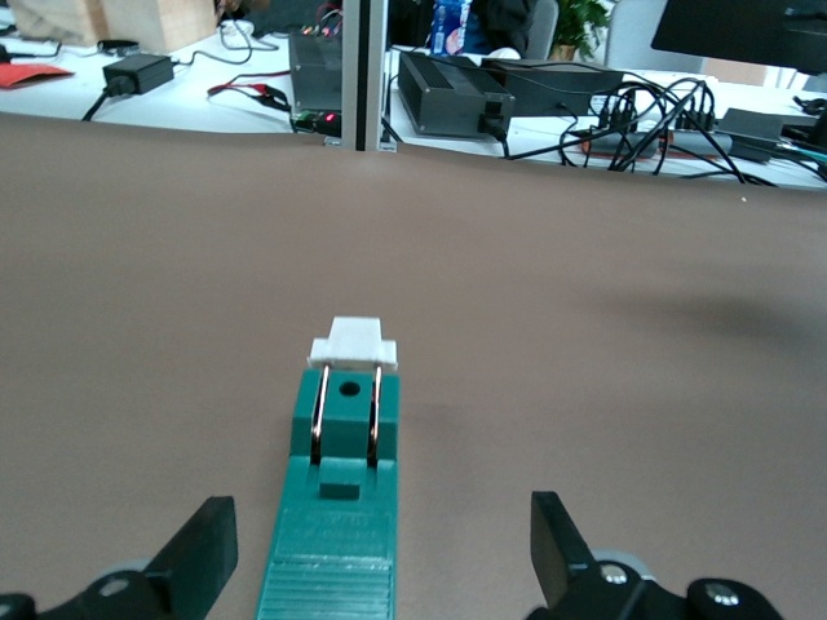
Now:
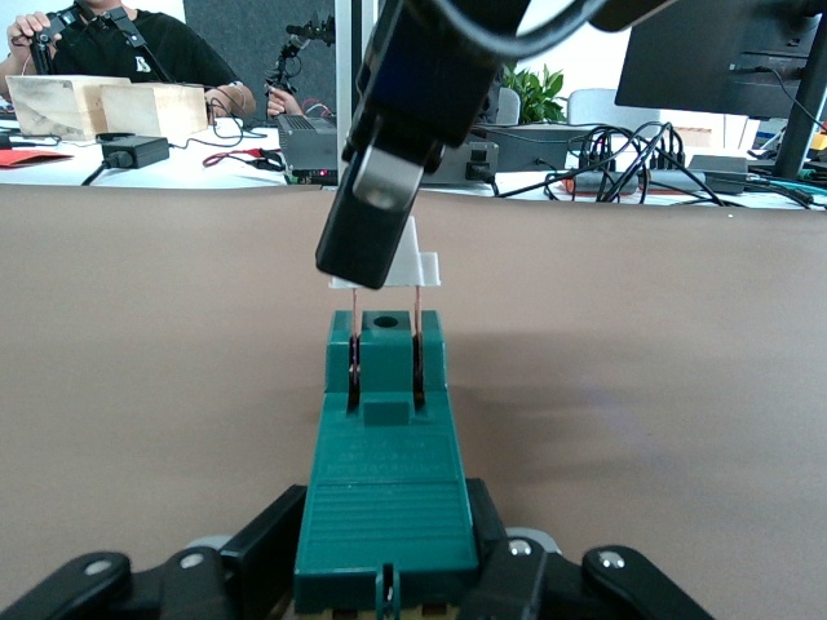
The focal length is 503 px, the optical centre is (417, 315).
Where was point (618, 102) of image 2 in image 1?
[655, 46]
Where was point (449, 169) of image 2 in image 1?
[460, 121]
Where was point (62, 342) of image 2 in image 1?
[65, 340]
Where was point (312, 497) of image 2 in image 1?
[268, 573]
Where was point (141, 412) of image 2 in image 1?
[135, 430]
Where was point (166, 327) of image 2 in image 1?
[160, 326]
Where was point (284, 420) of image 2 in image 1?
[261, 446]
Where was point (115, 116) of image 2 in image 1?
[117, 20]
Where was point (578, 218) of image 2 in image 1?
[584, 195]
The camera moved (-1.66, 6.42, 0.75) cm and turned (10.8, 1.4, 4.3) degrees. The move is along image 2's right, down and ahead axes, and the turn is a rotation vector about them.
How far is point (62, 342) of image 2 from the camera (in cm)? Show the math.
In image 1: (65, 340)
Lens distortion: small
With the camera's turn undone = (65, 340) rotated by (-10.8, -1.4, -4.3) degrees = (41, 467)
Shift in y = 467 - 342 = 125 px
Pixels from centre = 467 - 315 = 152 px
Depth = (focal length * move down - pixels from centre * move ahead) / shift = (503 * 6.42 - 152 * 0.75) / 125 = (3229.26 - 114) / 125 = 3115.26 / 125 = 24.9 cm
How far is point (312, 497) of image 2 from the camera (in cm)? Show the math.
In image 1: (268, 573)
Lens distortion: small
With the camera's turn undone = (268, 573) rotated by (-10.8, -1.4, -4.3) degrees = (260, 723)
Shift in y = 723 - 497 = 226 px
Pixels from centre = 723 - 315 = 408 px
Depth = (focal length * move down - pixels from centre * move ahead) / shift = (503 * 6.42 - 408 * 0.75) / 226 = (3229.26 - 306) / 226 = 2923.26 / 226 = 12.9 cm
